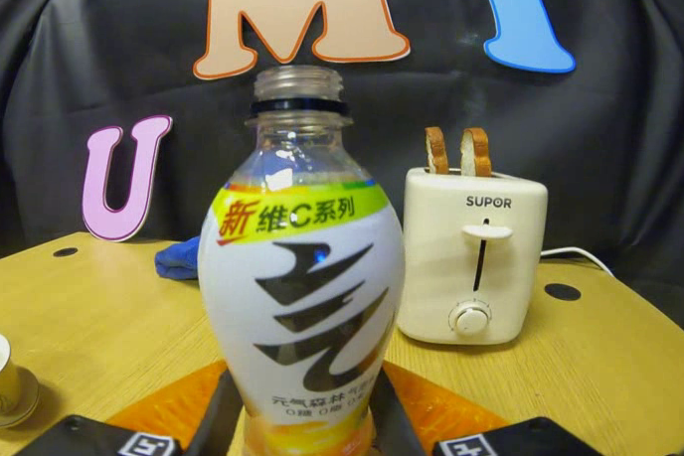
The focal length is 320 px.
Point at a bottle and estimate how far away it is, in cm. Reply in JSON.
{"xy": [301, 228], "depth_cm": 7.3}
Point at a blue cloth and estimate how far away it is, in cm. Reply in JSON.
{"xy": [178, 257], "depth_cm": 43.3}
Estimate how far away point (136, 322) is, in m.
0.33
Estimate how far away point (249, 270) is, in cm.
7.5
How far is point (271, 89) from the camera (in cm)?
8.5
